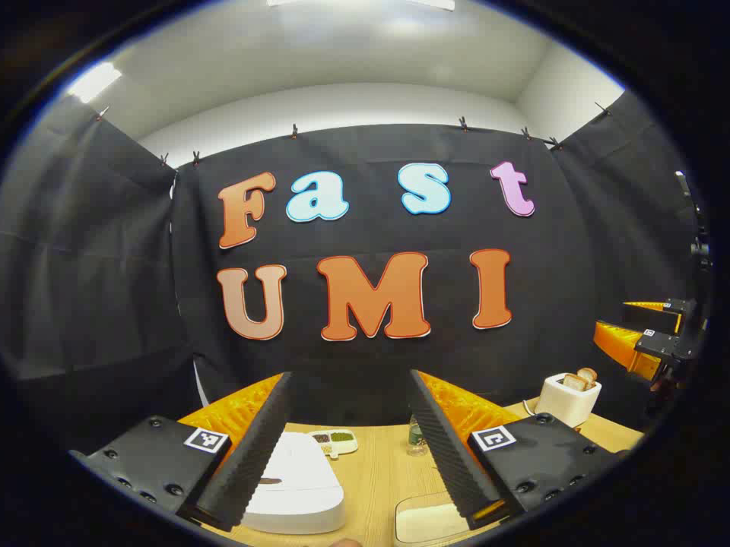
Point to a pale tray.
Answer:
[425,520]

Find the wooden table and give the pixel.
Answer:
(383, 471)

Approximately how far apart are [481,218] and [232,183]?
1.031 meters

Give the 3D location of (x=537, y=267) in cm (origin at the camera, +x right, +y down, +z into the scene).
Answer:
(60.5, -2.7, 69.4)

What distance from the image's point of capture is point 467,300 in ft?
2.377

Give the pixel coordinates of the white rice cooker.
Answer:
(296, 486)

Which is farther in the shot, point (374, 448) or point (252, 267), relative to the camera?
point (252, 267)

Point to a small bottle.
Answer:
(416, 437)

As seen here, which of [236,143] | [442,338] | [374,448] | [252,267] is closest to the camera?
[374,448]

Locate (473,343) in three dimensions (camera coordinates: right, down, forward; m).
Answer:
(0.352, 0.249, 0.700)

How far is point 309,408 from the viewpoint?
75.8 cm

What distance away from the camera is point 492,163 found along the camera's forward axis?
0.767 metres

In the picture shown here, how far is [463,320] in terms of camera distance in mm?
718

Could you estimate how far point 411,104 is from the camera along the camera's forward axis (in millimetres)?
998

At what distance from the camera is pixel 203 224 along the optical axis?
914mm

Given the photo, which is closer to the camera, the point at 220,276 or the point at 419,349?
the point at 419,349

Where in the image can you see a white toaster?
[567, 396]

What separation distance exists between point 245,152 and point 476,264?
1.120 metres

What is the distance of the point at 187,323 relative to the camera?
2.805ft

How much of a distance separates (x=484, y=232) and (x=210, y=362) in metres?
1.251

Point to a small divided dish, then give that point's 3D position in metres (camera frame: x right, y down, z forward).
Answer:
[334,441], at (-0.082, 0.582, 0.575)

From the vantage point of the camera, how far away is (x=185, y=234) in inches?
35.44

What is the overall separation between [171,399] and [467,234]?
4.432 ft
